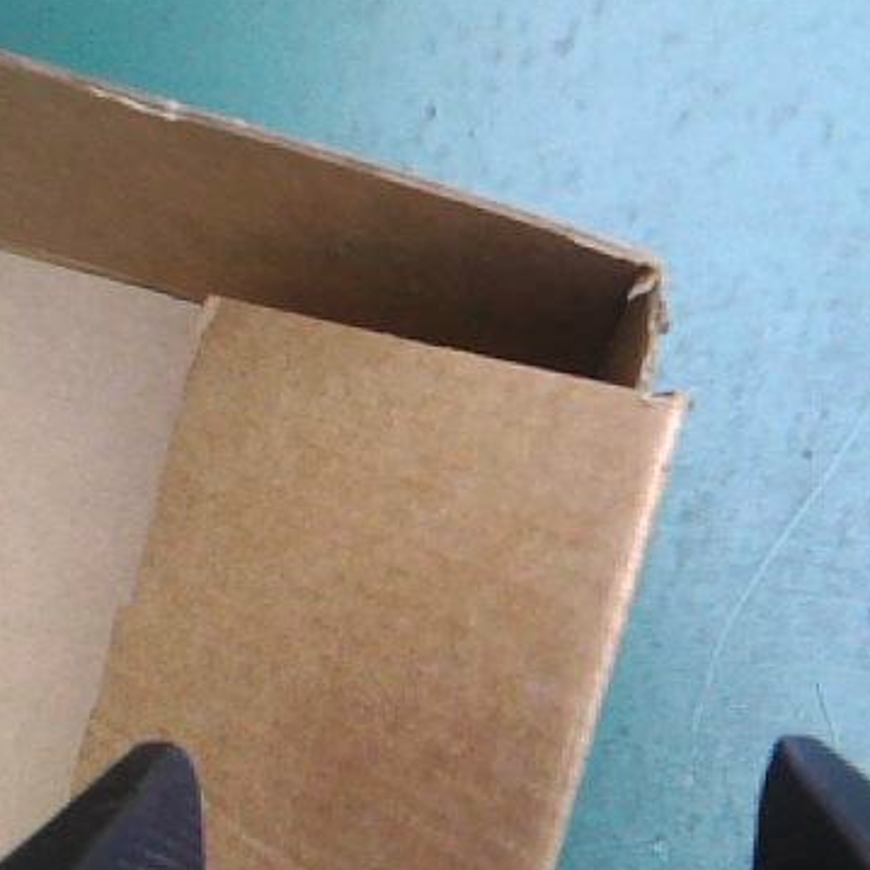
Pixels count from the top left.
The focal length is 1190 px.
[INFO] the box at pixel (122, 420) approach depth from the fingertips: 15.6 centimeters
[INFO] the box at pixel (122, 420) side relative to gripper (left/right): left
